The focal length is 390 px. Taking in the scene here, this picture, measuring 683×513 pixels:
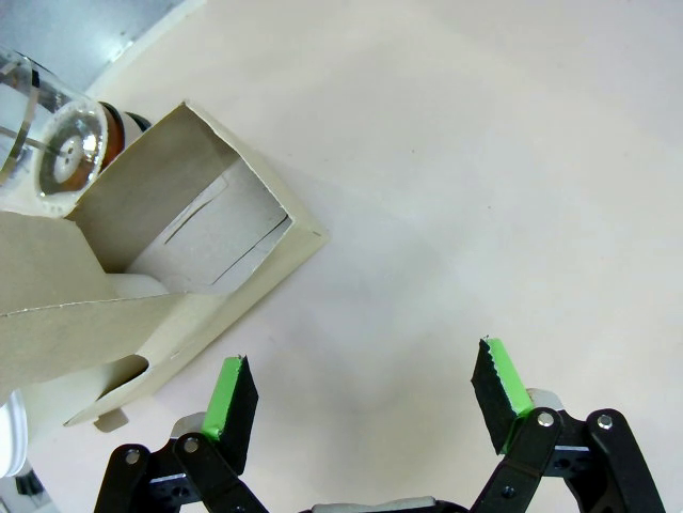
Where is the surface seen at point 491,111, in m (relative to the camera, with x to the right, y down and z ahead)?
(0.100, -0.100, 0.232)

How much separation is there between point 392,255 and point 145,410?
0.218m

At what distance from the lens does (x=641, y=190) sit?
0.212m

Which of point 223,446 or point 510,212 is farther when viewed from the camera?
point 510,212

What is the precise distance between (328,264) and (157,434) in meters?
0.187

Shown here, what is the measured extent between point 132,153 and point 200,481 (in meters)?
0.158

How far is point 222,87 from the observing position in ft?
0.858

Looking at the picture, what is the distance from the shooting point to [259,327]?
24.7 cm

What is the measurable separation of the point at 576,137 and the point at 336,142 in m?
0.166

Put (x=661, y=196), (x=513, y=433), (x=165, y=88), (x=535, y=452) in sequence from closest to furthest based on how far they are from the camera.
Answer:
(x=535, y=452) → (x=513, y=433) → (x=661, y=196) → (x=165, y=88)

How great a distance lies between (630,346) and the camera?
209 mm

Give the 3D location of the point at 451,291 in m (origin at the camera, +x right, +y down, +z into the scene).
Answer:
(0.068, 0.018, 0.230)

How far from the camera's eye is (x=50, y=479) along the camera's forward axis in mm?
273

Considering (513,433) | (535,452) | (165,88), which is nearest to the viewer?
(535,452)

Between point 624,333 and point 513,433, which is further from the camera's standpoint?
point 624,333

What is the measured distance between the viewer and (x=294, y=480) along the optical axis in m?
0.238

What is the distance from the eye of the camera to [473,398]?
0.224m

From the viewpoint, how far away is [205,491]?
2.92 inches

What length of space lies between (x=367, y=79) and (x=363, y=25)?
4.9 cm

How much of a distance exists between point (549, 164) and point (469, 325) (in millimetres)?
118

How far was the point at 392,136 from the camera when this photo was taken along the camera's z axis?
0.241 meters

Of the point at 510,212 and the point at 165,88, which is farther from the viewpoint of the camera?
the point at 165,88

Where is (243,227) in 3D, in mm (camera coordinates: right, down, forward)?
(-65, -23, 251)
